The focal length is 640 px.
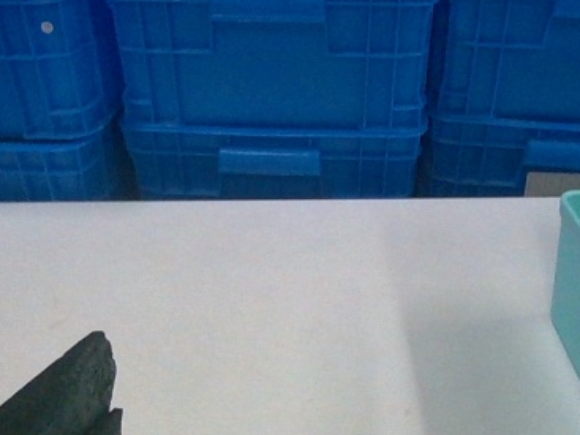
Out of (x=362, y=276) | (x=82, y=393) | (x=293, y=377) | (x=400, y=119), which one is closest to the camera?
(x=82, y=393)

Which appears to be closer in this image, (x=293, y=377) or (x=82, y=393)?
(x=82, y=393)

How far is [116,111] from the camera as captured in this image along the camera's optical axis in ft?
2.144

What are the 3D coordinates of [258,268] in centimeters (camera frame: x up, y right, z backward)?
(-4.2, -2.6, -53.5)

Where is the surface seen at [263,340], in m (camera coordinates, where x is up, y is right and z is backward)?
(-0.088, -0.019, -0.462)

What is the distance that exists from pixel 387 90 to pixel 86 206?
0.310 m

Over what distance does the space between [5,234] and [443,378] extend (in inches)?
15.79

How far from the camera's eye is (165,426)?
40.1cm

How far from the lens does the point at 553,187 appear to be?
0.691 m

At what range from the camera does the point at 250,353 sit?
45.2 centimetres

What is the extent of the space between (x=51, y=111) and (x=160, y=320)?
0.795ft

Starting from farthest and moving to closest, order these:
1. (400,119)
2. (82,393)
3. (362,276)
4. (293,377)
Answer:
1. (400,119)
2. (362,276)
3. (293,377)
4. (82,393)

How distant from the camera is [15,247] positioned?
0.568 meters

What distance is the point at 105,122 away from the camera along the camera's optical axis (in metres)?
0.636

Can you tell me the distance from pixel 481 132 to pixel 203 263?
1.074 feet

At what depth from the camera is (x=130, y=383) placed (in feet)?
1.419

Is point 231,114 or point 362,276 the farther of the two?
point 231,114

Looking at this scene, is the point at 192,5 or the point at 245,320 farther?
the point at 192,5

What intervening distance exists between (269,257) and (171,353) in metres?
0.129

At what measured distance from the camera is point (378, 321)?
474 millimetres

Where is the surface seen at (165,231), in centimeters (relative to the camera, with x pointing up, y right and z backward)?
(-1.3, -11.2, -58.3)

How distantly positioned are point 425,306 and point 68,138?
0.365m

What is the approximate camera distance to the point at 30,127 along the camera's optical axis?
608 millimetres
